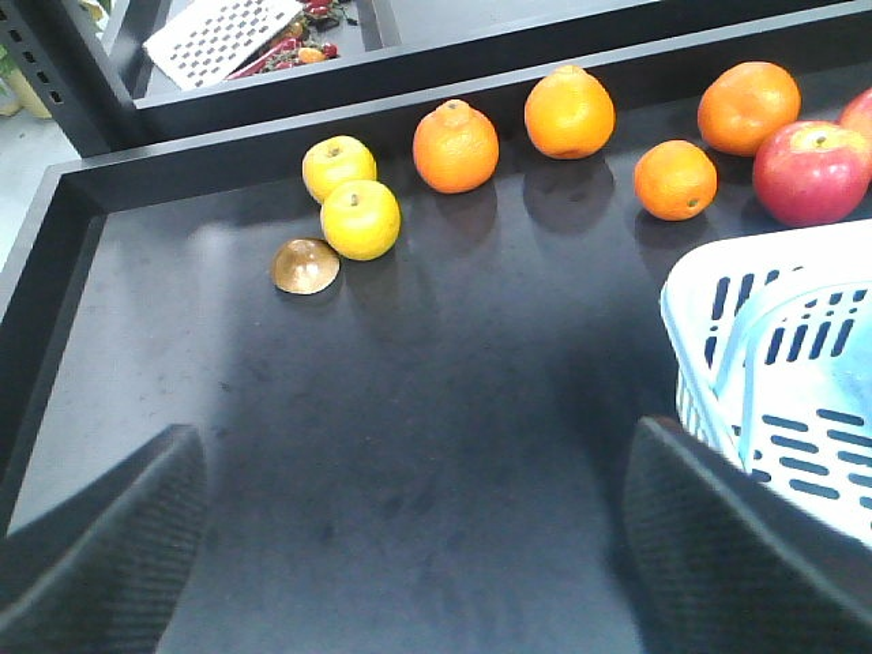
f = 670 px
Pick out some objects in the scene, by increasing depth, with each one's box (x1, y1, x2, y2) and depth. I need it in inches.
1. white plastic basket: [661, 221, 872, 545]; 19.1 in
2. red apple: [753, 121, 872, 226]; 22.8 in
3. orange fruit: [634, 140, 718, 221]; 24.4 in
4. orange fruit: [698, 61, 801, 157]; 25.6 in
5. yellow apple: [320, 180, 401, 260]; 25.8 in
6. orange fruit: [525, 64, 616, 159]; 26.9 in
7. orange fruit: [413, 99, 499, 193]; 27.2 in
8. yellow apple: [301, 135, 377, 203]; 27.9 in
9. red chili pepper: [226, 37, 301, 79]; 38.0 in
10. white perforated board: [143, 0, 300, 90]; 39.7 in

